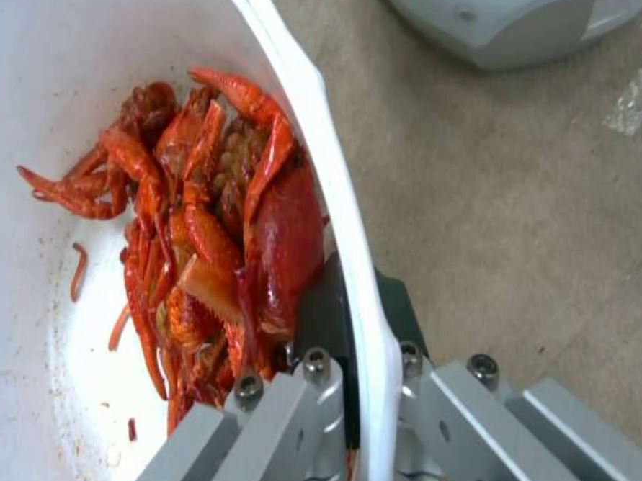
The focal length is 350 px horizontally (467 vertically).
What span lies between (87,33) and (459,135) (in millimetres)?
609

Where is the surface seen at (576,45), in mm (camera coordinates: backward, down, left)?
(-535, -222, -387)

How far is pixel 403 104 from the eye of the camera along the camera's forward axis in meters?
0.685

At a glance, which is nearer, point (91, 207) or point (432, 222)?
point (91, 207)

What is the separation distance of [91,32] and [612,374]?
739 mm

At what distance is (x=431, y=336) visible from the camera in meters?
0.666

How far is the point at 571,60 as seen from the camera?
0.577 metres

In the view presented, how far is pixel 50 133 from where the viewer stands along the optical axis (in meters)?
0.174

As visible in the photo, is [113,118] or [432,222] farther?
[432,222]

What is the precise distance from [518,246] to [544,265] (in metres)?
0.045

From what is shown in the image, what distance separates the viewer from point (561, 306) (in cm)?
58.3

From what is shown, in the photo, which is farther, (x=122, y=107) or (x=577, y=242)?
(x=577, y=242)

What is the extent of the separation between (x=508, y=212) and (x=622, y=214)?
0.524ft

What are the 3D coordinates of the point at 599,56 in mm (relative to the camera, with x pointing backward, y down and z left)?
(-562, -220, -444)

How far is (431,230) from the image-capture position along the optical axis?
2.182 ft

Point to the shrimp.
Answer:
[217, 222]

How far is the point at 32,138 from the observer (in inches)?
6.72

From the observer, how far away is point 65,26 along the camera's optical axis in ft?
0.512
